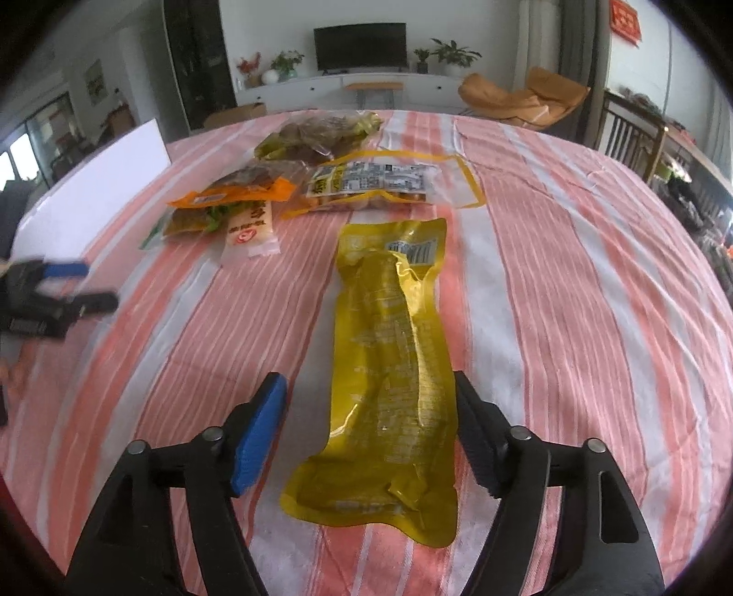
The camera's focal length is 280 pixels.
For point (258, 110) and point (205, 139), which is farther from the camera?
point (258, 110)

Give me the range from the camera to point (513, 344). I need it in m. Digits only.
0.136

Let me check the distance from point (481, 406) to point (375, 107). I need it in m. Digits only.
2.762

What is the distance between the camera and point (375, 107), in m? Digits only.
2.153

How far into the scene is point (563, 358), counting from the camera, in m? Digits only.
0.126

